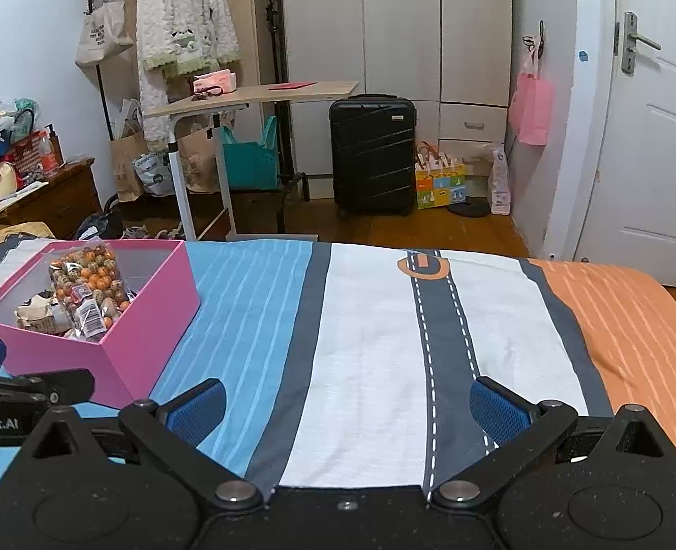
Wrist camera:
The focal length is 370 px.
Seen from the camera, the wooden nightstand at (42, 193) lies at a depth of 99.1 centimeters.
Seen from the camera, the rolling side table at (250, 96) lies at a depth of 95.2 centimeters.
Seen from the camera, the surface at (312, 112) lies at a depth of 168.8 centimeters.
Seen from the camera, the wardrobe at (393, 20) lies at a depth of 142.3 centimeters.
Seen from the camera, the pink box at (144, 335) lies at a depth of 38.4 centimeters.
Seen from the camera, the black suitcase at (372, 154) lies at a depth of 158.5 centimeters.
